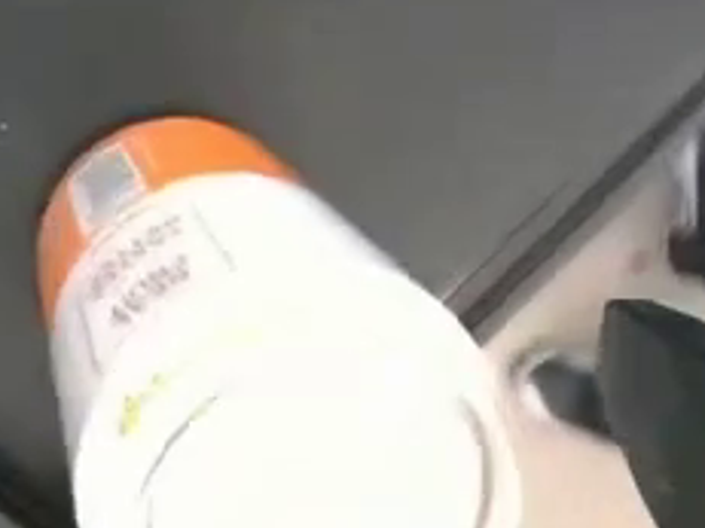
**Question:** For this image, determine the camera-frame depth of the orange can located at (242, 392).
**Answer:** The orange can located at (242, 392) sits about 0.133 metres away.

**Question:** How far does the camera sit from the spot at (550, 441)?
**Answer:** I'd estimate 1.459 metres.

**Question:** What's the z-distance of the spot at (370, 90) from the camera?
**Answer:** It's roughly 0.256 metres from the lens.

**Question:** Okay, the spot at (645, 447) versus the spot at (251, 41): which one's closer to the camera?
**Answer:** Should be the spot at (645, 447).

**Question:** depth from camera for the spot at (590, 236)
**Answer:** Close to 0.293 metres.

